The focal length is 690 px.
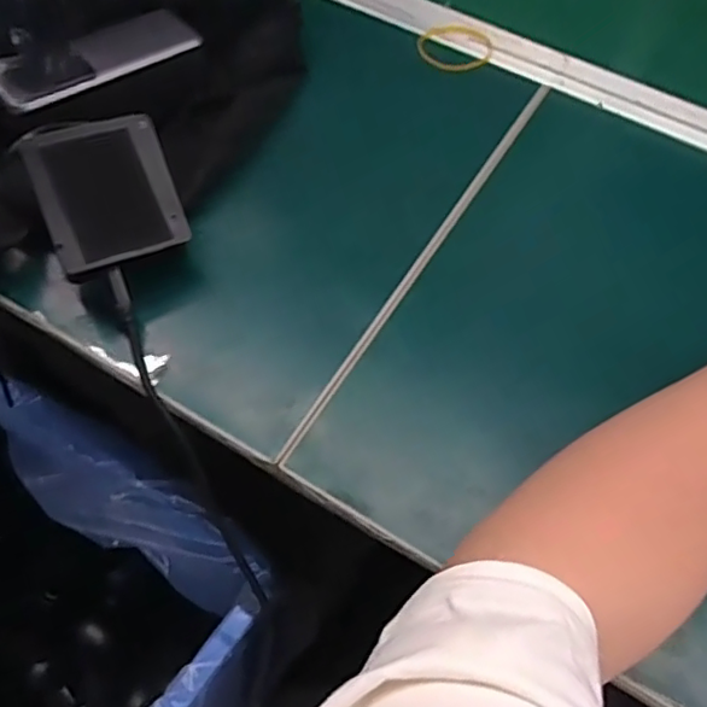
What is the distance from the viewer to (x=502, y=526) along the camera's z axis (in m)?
0.346

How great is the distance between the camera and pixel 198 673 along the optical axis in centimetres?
45.1

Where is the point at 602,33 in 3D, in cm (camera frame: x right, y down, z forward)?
(36.6, -47.1, 101.1)

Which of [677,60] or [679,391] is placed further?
[677,60]

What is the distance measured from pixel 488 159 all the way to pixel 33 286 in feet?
0.992

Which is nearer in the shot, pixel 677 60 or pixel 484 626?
pixel 484 626

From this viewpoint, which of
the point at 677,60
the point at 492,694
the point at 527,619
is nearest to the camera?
the point at 492,694

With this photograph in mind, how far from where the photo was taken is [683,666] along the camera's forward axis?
0.318 m

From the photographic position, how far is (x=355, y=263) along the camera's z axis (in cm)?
46.4

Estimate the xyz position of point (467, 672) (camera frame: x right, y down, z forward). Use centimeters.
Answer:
(3.5, 9.8, 21.2)

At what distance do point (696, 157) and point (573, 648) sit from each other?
382 millimetres

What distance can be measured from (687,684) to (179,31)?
18.28 inches

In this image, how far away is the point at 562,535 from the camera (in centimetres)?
34.1

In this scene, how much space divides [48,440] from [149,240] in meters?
0.242

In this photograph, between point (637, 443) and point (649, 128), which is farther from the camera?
point (649, 128)

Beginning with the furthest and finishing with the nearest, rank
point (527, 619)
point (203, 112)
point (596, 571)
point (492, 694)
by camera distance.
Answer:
point (203, 112)
point (596, 571)
point (527, 619)
point (492, 694)

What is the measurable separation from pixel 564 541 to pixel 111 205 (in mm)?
299

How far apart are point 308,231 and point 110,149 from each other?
13.5cm

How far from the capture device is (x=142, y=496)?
1.701 ft

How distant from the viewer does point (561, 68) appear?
0.522 metres

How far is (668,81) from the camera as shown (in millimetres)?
1031

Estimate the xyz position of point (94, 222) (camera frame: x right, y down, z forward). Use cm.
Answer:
(-14.2, -7.2, 37.8)

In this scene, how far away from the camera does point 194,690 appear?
17.60 inches
